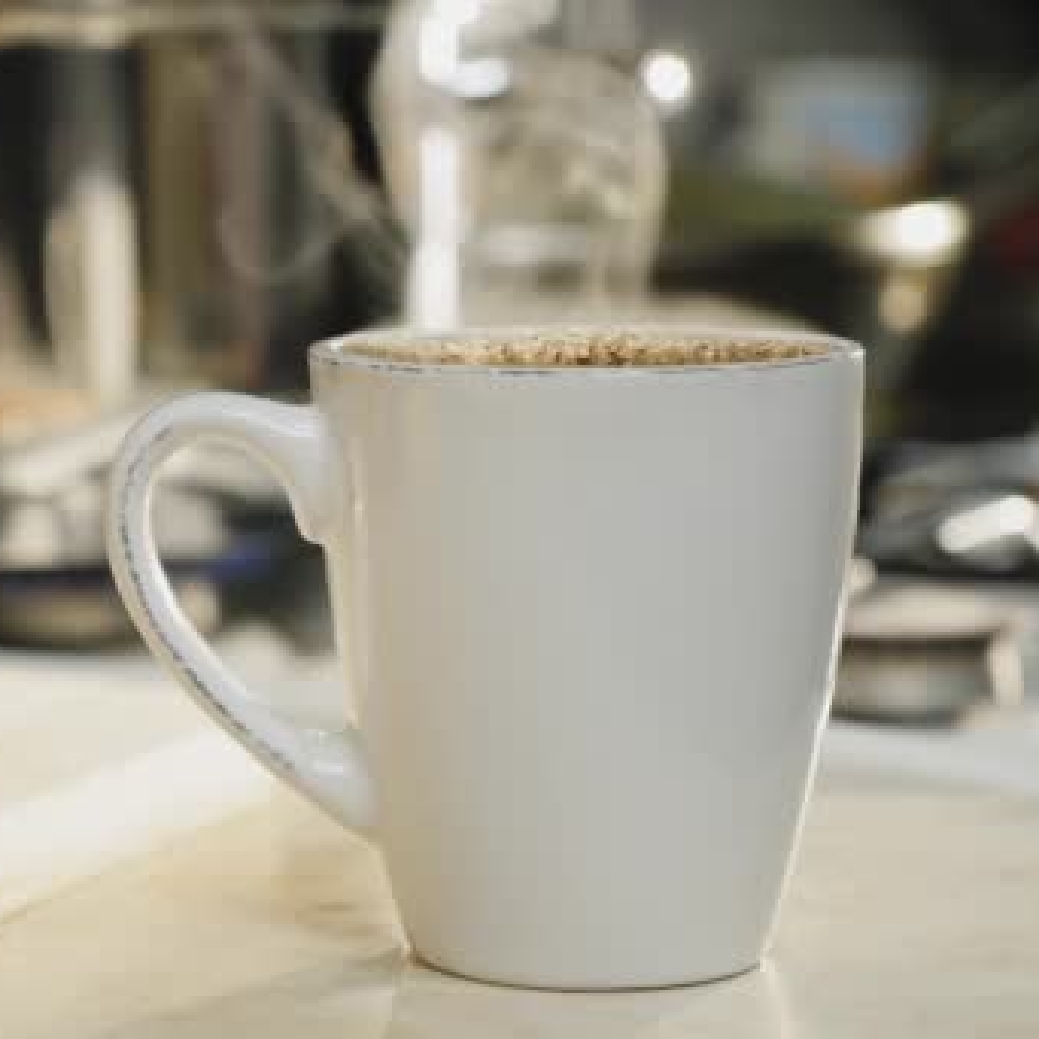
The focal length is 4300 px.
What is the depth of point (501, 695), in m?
0.692
